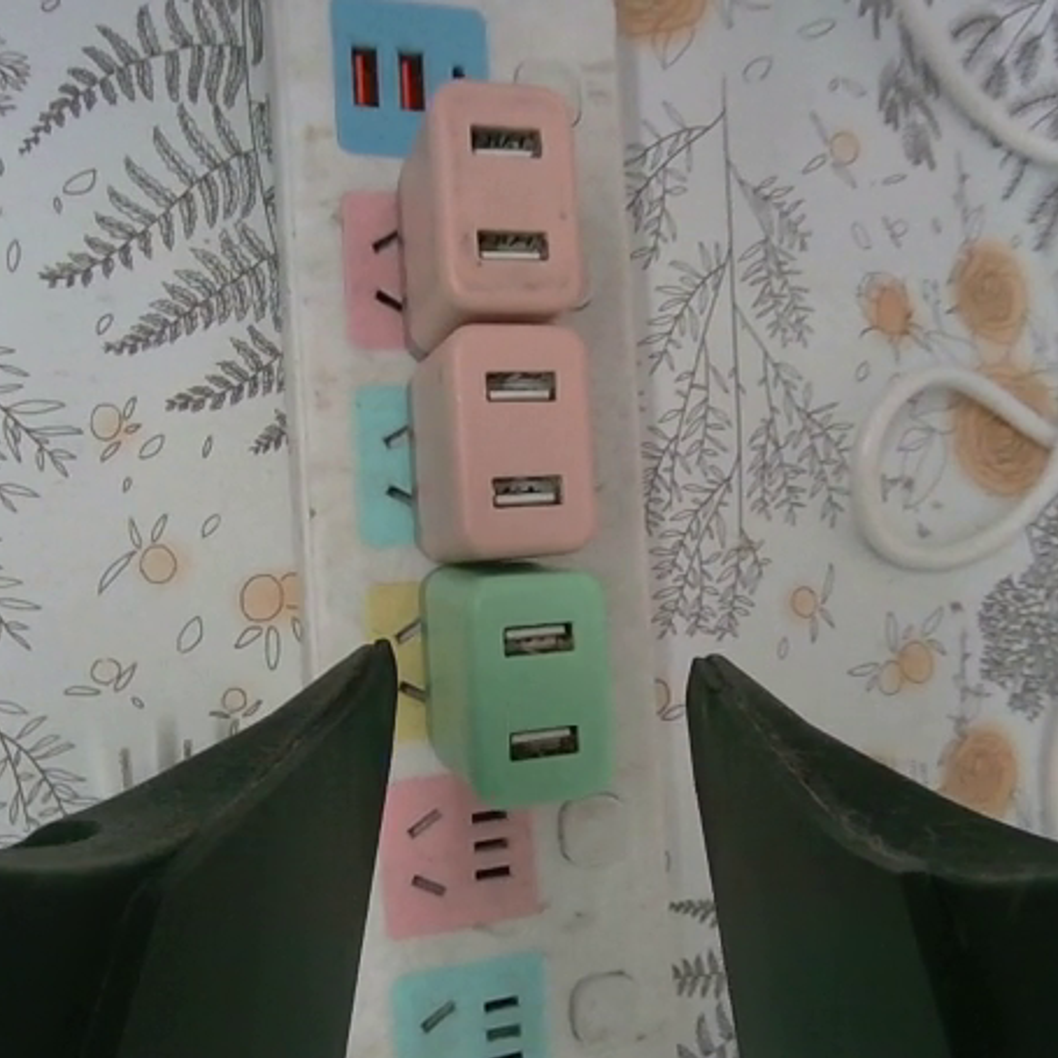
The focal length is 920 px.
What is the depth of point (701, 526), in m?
0.250
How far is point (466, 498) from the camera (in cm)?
15.4
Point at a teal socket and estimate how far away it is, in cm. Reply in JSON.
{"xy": [517, 633], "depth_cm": 15.6}
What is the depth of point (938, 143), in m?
0.275
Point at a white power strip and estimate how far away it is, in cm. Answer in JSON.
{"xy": [596, 931], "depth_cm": 20.7}
